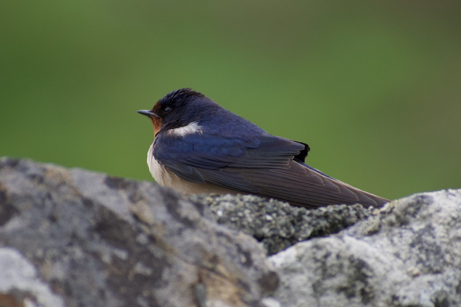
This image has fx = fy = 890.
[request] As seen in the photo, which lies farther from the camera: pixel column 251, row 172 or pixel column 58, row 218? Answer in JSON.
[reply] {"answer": "pixel column 251, row 172"}
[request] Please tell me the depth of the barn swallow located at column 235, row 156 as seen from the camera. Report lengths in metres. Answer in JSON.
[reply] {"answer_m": 0.51}
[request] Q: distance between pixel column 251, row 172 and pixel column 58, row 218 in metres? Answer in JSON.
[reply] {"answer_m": 0.21}
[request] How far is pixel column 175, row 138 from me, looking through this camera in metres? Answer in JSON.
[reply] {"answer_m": 0.54}
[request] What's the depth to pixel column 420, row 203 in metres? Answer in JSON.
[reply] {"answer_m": 0.35}
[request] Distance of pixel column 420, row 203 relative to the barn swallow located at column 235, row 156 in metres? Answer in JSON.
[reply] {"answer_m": 0.18}
